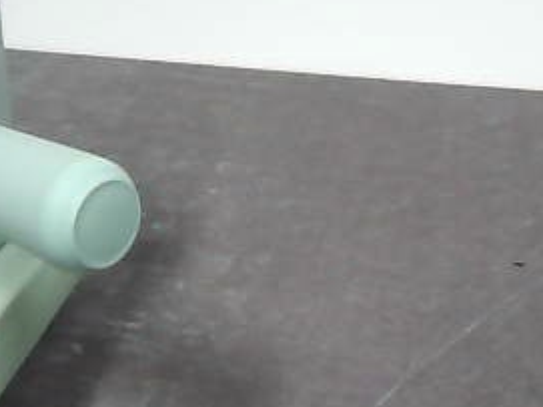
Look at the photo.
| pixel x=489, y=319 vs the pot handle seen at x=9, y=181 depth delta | 16 centimetres |
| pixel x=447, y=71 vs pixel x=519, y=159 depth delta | 13 centimetres |
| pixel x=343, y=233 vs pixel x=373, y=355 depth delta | 10 centimetres |
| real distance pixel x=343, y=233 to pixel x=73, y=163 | 26 centimetres |
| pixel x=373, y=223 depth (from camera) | 49 centimetres |
